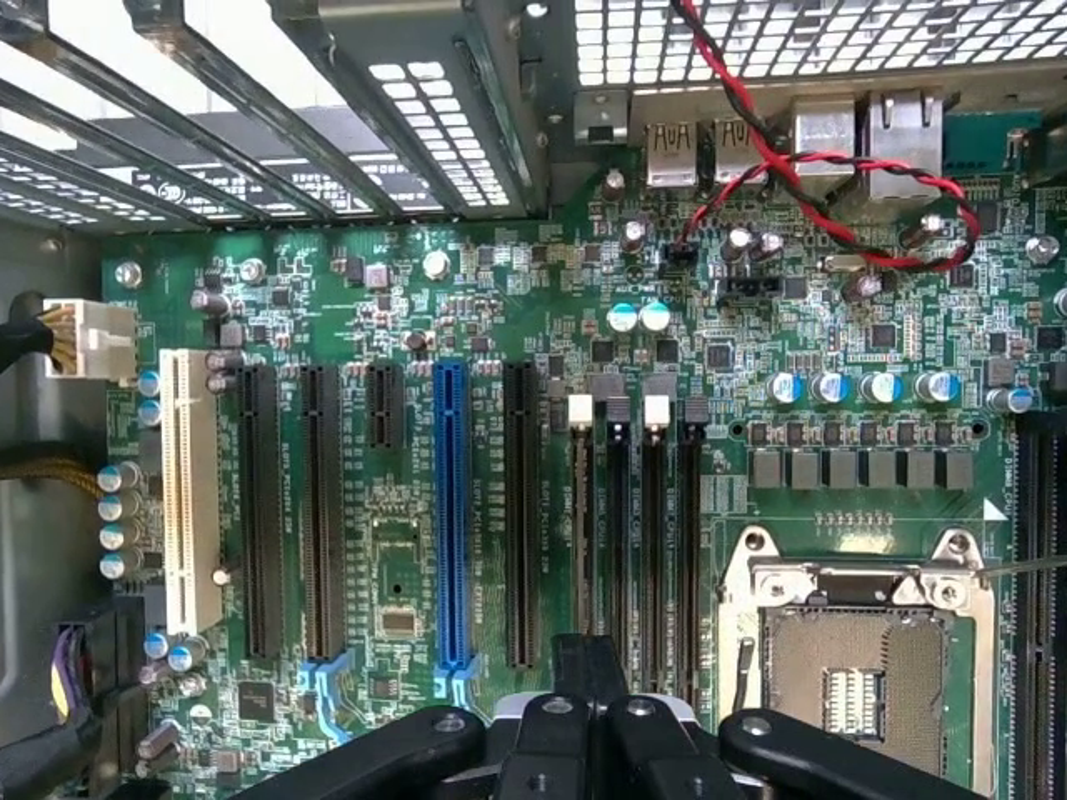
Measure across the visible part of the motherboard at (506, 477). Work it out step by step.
Actual span ≈ 27.2 cm
Opposite edges: (140, 477), (1054, 477)
Span in pixels = 1054 − 140 = 914 px
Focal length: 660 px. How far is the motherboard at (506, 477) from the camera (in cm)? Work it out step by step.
Distance = focal length × actual span ÷ span in pixels = 660 × 27.2 ÷ 914 = 19.6 cm
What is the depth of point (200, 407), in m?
0.20
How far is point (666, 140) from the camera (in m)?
0.17
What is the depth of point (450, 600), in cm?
19.5
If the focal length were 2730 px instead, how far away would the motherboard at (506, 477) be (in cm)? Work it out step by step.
Distance = focal length × actual span ÷ span in pixels = 2730 × 27.2 ÷ 914 = 81.2 cm
